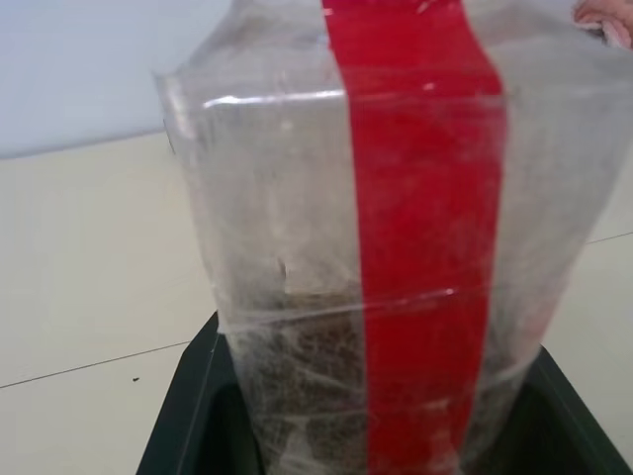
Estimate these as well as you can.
So how far is the surface at [553, 371] from the surface at [571, 393]?

Roughly 0.4 centimeters.

the depth at the surface at [571, 393]?

Roughly 6.4 centimeters.

How far away does the surface at [186, 380] sit from the point where this was shot?

Roughly 6.5 centimeters.

Guess how far the surface at [221, 372] is from the lens.

Roughly 6.3 centimeters.

What's the distance between the surface at [221, 372] and the surface at [195, 373]?

Roughly 0.6 centimeters.

The surface at [213, 410] closer than 5 centimeters to the lens? Write 1 for yes and 0 for no.

0

What depth would a depth sensor at the camera report for the surface at [553, 371]?

Roughly 6.7 centimeters.

